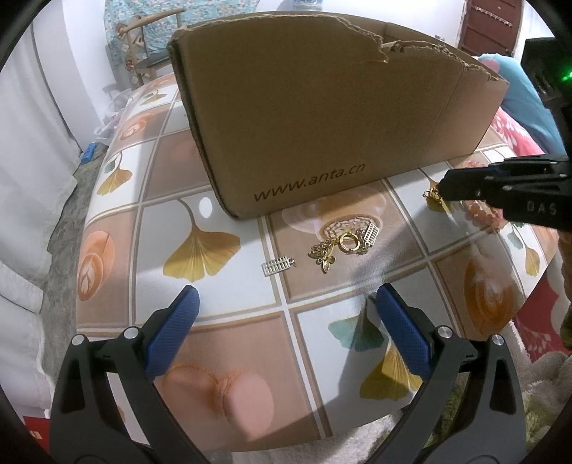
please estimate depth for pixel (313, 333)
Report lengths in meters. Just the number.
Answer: 0.104
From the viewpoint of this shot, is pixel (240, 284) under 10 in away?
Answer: yes
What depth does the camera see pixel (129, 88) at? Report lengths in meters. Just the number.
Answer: 1.011
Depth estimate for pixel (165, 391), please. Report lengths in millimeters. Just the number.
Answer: 83
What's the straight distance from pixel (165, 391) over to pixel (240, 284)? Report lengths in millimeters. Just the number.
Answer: 80
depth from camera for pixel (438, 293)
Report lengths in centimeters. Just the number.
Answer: 11.1
